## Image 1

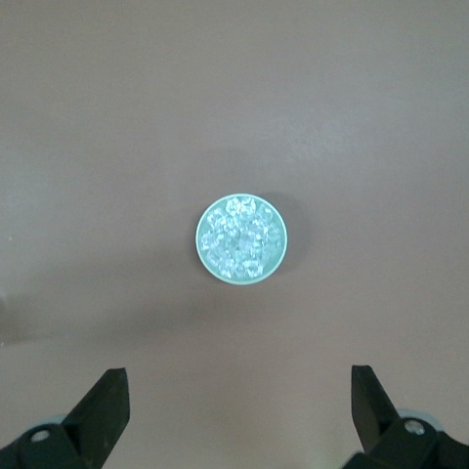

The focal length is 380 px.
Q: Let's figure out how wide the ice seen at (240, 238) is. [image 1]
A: 115mm.
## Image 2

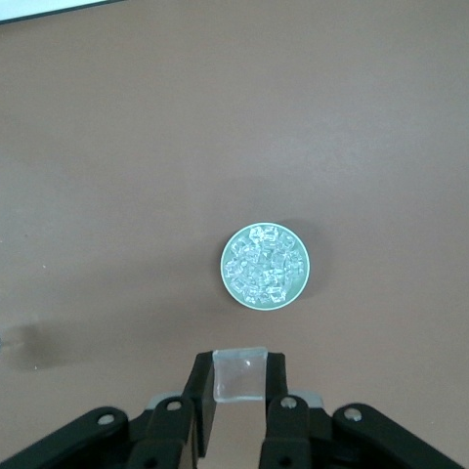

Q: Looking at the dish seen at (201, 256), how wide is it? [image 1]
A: 136mm.
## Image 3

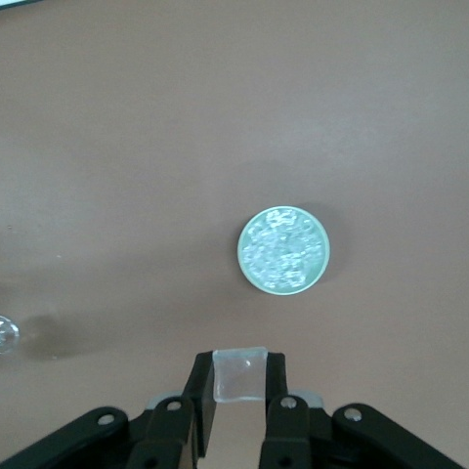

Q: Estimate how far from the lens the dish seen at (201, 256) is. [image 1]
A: 564mm.
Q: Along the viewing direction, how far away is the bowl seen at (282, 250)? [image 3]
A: 583mm.
